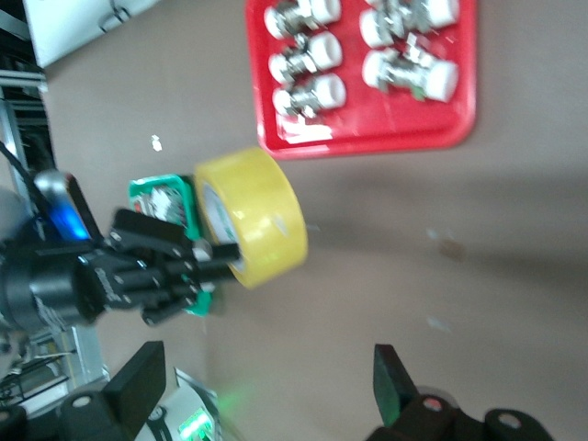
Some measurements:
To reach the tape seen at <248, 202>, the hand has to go left.
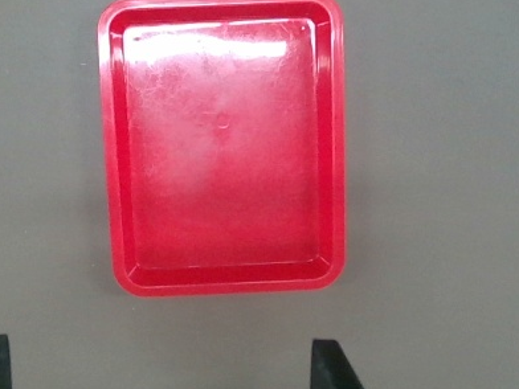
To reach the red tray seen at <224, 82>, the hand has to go right.
